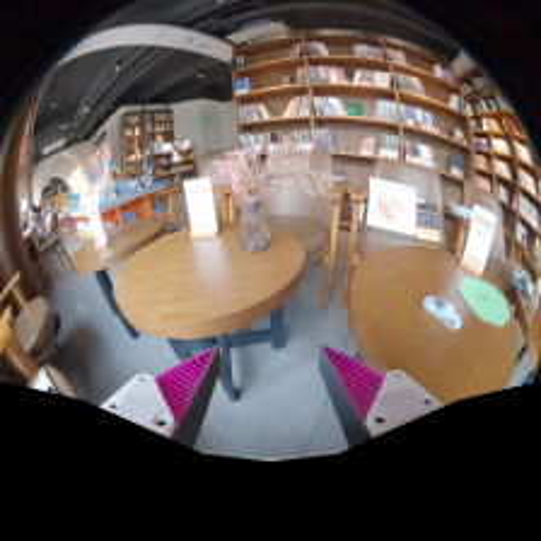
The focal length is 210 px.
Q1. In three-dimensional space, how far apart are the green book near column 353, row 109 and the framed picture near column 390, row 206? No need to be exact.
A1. The straight-line distance between the green book near column 353, row 109 and the framed picture near column 390, row 206 is 143 cm.

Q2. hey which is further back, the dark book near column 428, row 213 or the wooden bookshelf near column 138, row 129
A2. Of the dark book near column 428, row 213 and the wooden bookshelf near column 138, row 129, the one sitting further away is the wooden bookshelf.

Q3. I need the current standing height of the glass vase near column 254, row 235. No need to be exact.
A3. The glass vase near column 254, row 235 stands 13 cm high.

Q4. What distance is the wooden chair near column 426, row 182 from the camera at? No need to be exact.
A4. The wooden chair near column 426, row 182 lies at roughly 91 cm from the camera.

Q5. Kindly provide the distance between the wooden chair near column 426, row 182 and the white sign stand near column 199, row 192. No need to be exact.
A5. The distance separating the wooden chair near column 426, row 182 and the white sign stand near column 199, row 192 is roughly 122 cm.

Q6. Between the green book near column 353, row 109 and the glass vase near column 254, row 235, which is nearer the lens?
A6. Of the glass vase near column 254, row 235 and the green book near column 353, row 109, the lower depth value goes to the glass vase.

